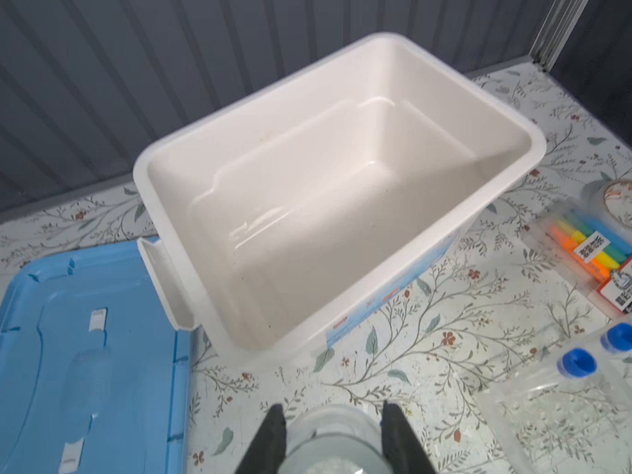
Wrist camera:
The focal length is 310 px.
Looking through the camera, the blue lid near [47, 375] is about 15.0 inches away.
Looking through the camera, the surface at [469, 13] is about 20.8 inches away.
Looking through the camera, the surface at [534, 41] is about 24.3 inches away.
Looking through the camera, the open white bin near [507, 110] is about 11.5 inches away.
